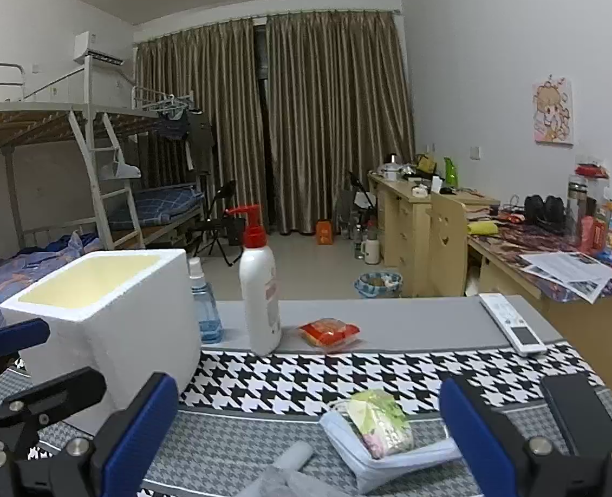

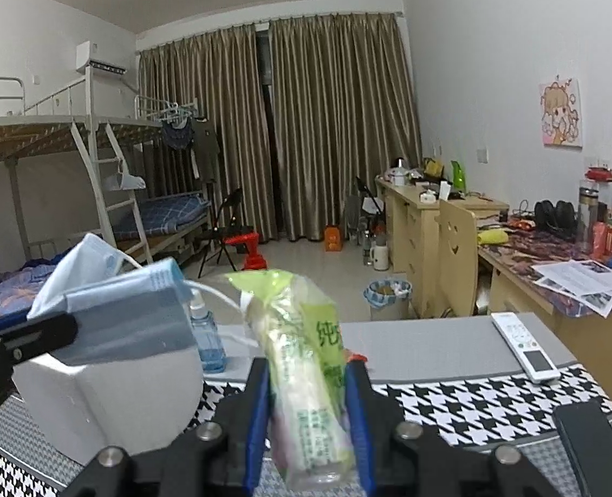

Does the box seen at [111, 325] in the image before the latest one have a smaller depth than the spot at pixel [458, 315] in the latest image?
Yes.
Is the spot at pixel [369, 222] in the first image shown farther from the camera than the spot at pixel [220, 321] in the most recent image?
Yes.
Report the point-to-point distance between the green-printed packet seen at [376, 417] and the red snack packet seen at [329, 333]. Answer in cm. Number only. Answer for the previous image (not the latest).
17.1
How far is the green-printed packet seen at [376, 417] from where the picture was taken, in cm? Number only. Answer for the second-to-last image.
27.5
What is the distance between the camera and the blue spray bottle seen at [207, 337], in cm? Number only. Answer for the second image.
43.5
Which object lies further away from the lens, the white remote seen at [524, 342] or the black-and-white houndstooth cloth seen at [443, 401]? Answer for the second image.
white remote
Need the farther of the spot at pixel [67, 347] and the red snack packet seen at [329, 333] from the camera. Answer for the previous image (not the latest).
red snack packet seen at [329, 333]
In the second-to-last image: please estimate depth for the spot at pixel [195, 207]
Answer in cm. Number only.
352.6
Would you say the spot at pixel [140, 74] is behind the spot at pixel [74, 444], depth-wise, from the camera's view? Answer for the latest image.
Yes.
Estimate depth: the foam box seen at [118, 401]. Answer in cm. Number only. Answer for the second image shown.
23.0
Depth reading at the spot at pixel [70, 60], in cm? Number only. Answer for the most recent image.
231.6
